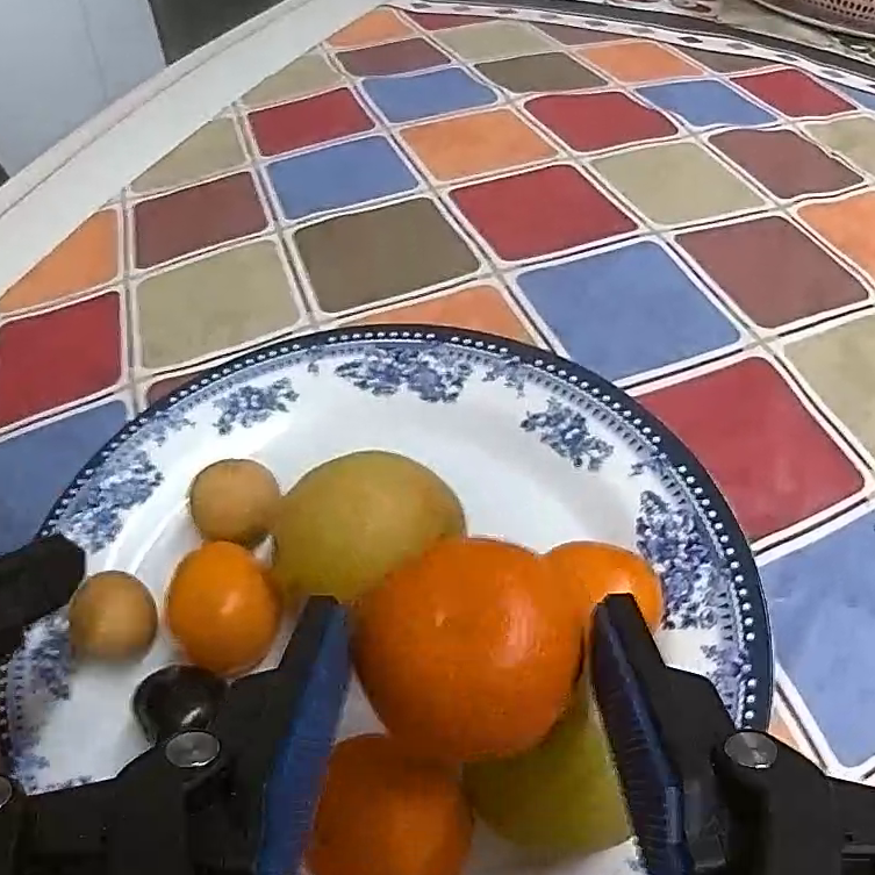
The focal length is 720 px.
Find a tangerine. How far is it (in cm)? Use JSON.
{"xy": [468, 642], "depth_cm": 10.1}
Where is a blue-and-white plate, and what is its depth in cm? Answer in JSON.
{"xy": [546, 453], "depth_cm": 22.2}
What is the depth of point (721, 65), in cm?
44.0
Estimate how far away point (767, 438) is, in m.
0.23
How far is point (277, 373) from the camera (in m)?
0.24
